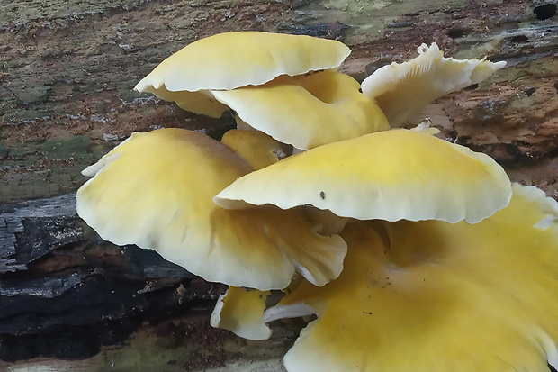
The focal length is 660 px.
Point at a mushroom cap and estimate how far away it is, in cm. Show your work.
Location: (382, 180)
Edge pixels: (214, 199), (508, 180)
Size in pixels = sqrt((508 - 214)**2 + (199 - 180)**2) = 295 px
Physical size ~ 8.0 cm
Depth = focal length * physical size / size in pixels = 660 * 8.0 / 295 = 17.9 cm
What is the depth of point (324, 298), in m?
0.22
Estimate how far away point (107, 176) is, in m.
0.21
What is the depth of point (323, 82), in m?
0.24
